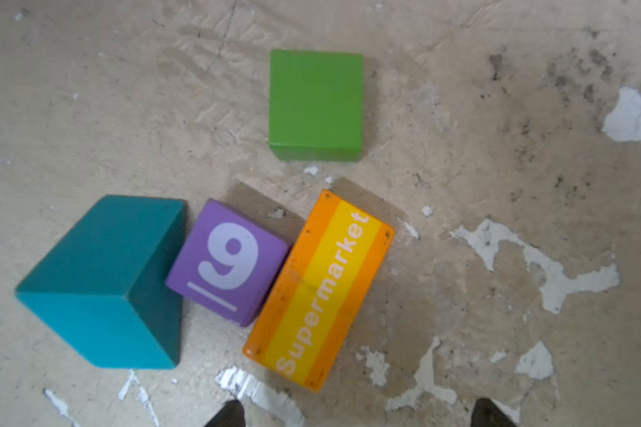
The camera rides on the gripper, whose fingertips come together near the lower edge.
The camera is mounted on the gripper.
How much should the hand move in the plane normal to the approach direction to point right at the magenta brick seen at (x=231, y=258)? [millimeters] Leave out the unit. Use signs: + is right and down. [-39, -42]
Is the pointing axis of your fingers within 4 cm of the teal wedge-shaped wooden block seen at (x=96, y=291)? no
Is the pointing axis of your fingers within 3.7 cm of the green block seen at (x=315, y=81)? no
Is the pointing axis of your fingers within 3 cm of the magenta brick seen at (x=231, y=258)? no
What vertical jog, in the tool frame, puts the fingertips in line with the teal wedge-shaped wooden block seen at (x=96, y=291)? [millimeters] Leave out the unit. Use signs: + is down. -42
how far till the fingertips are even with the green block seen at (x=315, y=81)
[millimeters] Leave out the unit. 47
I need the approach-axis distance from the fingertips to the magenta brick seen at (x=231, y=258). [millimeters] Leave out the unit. 22
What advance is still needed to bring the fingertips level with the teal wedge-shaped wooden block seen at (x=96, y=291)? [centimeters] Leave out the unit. 0.6
